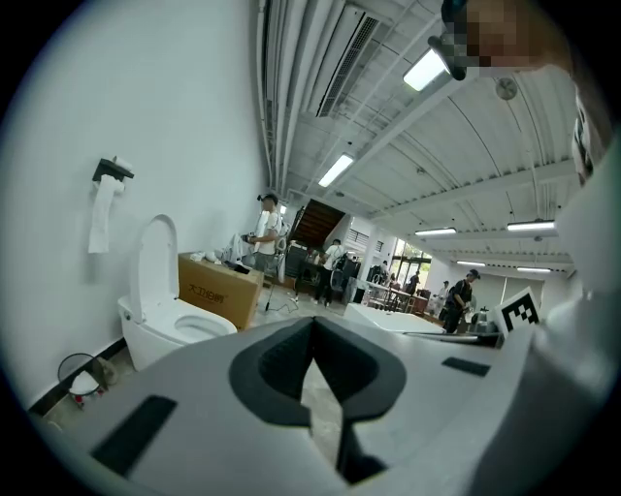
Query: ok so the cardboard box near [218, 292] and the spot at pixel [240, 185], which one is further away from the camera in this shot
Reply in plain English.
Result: The spot at pixel [240, 185] lies farther out.
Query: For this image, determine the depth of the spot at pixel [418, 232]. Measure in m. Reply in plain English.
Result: Looks like 3.42 metres.
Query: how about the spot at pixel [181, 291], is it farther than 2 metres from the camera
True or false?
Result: false
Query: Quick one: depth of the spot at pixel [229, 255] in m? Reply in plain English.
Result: Its depth is about 1.97 metres.
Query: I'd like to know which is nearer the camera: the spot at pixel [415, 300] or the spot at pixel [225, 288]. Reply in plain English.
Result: The spot at pixel [225, 288] sits closer.
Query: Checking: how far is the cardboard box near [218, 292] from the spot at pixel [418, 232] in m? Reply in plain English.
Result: Roughly 4.42 metres.
